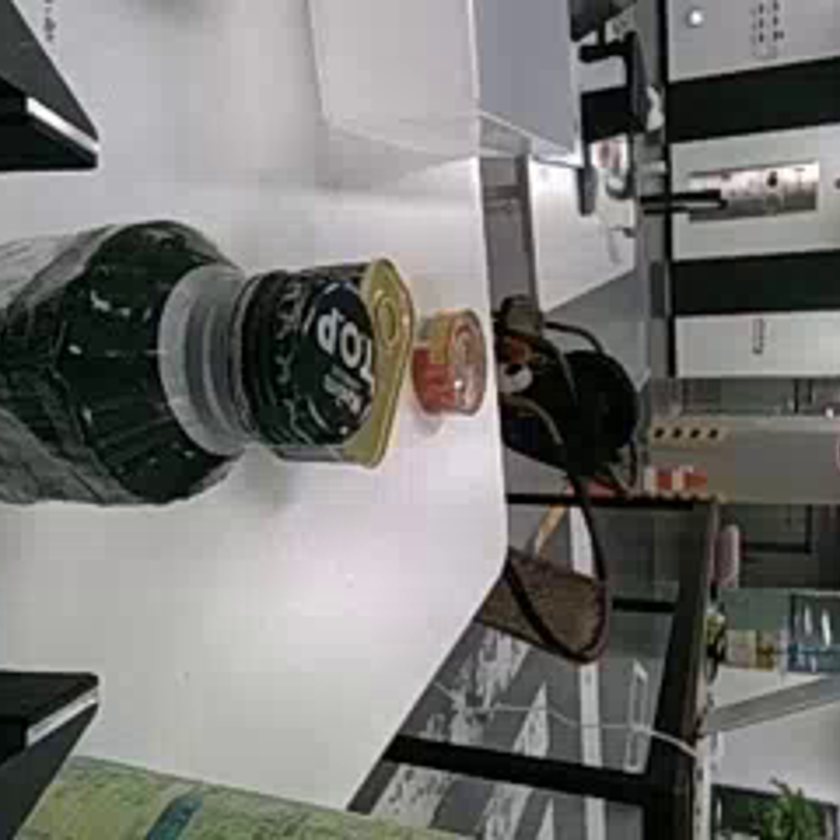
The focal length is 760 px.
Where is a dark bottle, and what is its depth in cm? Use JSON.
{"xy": [71, 369], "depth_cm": 14.4}
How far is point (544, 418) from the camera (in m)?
1.728
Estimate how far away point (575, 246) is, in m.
1.554
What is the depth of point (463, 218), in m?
0.625
